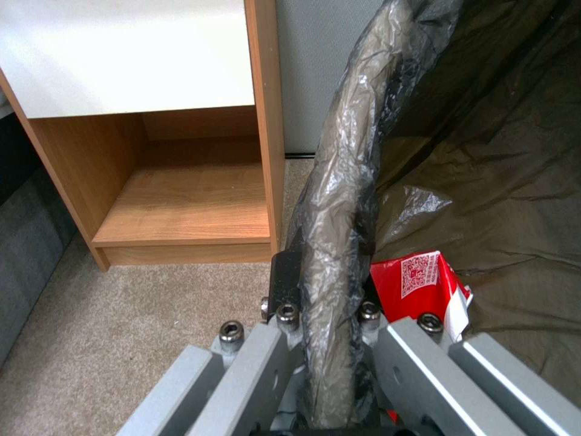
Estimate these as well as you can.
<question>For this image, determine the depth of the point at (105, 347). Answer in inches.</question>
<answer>18.5 inches</answer>
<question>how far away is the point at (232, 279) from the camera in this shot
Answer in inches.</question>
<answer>20.9 inches</answer>
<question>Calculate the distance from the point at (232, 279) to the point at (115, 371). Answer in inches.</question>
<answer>8.1 inches</answer>
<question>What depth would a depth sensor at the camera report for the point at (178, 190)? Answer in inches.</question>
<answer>23.2 inches</answer>
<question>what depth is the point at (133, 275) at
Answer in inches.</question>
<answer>21.6 inches</answer>
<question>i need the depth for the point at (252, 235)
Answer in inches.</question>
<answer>20.2 inches</answer>
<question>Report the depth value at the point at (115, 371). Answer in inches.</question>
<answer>17.6 inches</answer>
